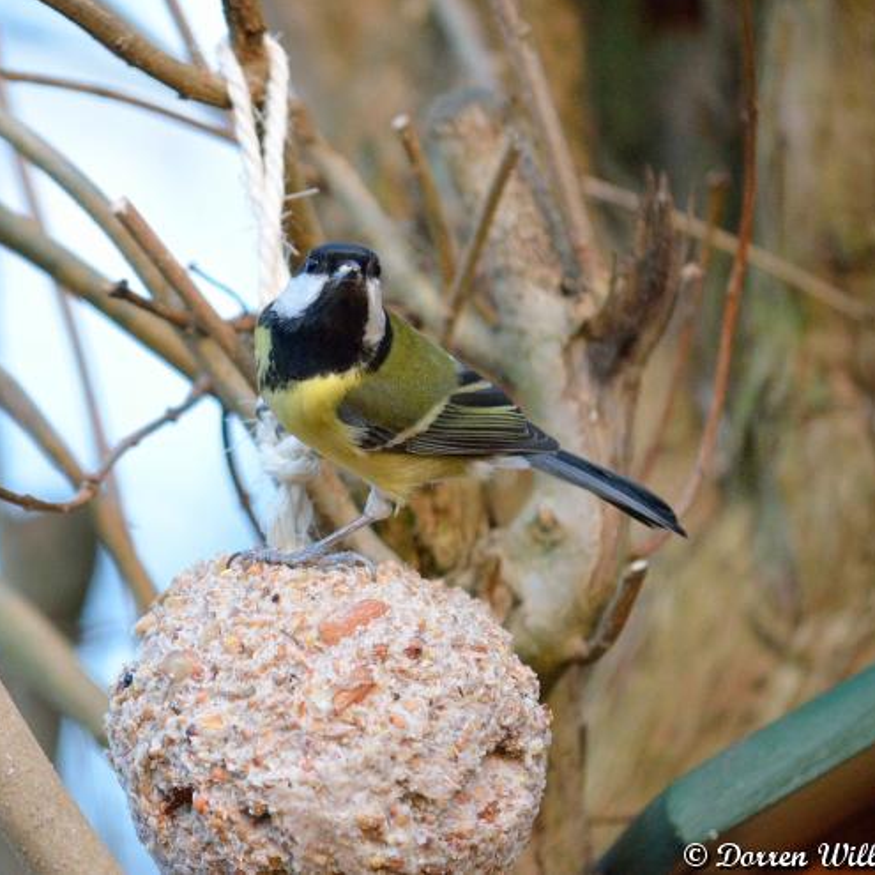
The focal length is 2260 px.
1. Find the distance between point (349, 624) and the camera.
Somewhere near 52.6 centimeters.
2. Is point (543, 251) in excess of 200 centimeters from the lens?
no
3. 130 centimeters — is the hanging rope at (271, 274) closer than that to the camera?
yes
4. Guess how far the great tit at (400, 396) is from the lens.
It's roughly 64.6 centimeters from the lens.
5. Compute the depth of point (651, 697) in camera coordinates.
About 81.4 centimeters.
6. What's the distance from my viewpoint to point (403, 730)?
Point (403, 730) sits about 51.1 centimeters away.
